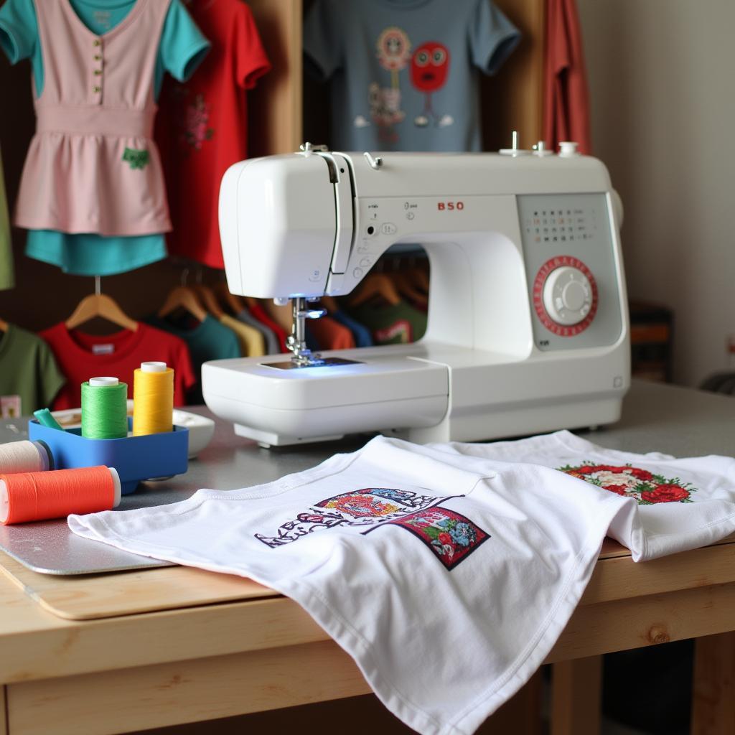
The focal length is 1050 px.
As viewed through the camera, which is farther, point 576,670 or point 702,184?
point 702,184

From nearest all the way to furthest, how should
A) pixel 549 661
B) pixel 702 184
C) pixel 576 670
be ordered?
pixel 549 661 < pixel 576 670 < pixel 702 184

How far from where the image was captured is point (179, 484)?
1.34 m

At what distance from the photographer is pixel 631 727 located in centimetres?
262

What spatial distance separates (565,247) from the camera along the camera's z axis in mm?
1702

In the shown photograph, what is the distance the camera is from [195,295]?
275 cm

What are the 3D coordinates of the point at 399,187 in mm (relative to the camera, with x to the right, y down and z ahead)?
(46, -261, 1530)

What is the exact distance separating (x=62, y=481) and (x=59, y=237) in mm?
1453

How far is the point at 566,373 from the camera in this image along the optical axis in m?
1.69

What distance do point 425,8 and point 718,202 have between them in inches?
40.4

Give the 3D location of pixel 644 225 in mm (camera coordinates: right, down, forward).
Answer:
(880, -450, 3346)

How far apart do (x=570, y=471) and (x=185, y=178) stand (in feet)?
5.40

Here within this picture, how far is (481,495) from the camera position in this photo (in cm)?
116

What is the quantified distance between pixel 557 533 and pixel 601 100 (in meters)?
2.62

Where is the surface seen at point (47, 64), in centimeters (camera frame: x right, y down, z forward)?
(-73, -69, 242)

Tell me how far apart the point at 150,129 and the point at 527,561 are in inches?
71.0

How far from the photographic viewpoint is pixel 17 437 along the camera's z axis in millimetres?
1578

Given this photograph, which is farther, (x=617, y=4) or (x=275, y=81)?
(x=617, y=4)

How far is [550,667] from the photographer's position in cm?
272

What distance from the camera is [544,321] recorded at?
168 cm

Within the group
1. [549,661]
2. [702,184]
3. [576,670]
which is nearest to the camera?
[549,661]

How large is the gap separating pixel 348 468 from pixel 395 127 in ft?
5.49

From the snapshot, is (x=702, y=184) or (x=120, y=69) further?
(x=702, y=184)
